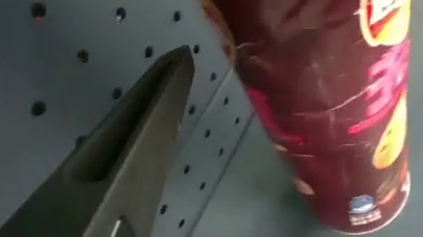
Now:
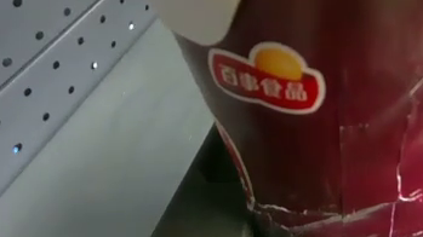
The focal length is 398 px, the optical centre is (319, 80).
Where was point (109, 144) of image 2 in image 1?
hidden
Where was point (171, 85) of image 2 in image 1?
hidden
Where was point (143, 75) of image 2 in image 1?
hidden
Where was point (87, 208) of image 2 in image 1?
hidden
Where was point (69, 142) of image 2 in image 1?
hidden
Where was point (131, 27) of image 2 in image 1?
hidden
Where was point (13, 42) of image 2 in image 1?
hidden
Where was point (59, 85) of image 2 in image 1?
hidden
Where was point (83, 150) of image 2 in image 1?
hidden
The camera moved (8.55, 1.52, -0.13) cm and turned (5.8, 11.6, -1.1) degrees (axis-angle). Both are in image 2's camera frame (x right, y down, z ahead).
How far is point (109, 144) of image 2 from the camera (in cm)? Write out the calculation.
Match in image 1: hidden, so can't triangulate
Depth ≈ 27.5 cm
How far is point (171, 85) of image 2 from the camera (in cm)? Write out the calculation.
Match in image 1: hidden, so can't triangulate
Depth ≈ 31.4 cm
